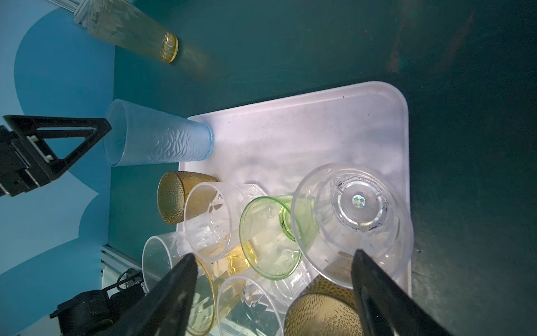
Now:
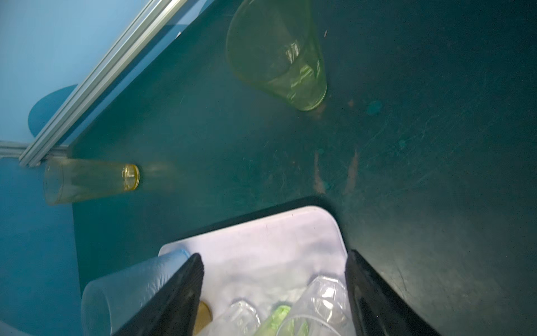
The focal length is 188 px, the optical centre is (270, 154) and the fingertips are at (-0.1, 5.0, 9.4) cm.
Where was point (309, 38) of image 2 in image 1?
out of view
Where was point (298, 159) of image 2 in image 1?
[373, 27]
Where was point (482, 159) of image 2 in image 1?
out of view
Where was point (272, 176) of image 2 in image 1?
[331, 50]
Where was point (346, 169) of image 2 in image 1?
[445, 40]
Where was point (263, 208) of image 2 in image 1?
[307, 88]
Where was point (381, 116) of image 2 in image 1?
out of view
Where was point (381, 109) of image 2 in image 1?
out of view
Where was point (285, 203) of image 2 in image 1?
[338, 82]
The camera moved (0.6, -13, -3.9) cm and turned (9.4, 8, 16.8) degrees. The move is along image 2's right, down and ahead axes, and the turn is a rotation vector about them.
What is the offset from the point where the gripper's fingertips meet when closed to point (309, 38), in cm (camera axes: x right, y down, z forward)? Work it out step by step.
In image 1: out of view, so can't triangulate
Depth ≈ 17.5 cm
Right of the camera ≈ 3.6 cm
Down from the camera ≈ -10.1 cm
From the fingertips = (right, down, depth) − fingertips = (3.6, -10.1, 17.5) − (-0.1, 5.0, 9.4) = (3.7, -15.1, 8.1) cm
Between the fingers? no
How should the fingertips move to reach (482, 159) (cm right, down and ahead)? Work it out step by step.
In image 1: out of view, so can't triangulate
Depth ≈ 19.9 cm
Right of the camera = (x − centre x) × depth ÷ focal length = (482 − 270) × 19.9 ÷ 188 = 22.4 cm
Down from the camera = (y − centre y) × depth ÷ focal length = (159 − 154) × 19.9 ÷ 188 = 0.5 cm
From the fingertips = (right, down, depth) − fingertips = (22.4, 0.5, 19.9) − (-0.1, 5.0, 9.4) = (22.5, -4.5, 10.5) cm
Between the fingers? no
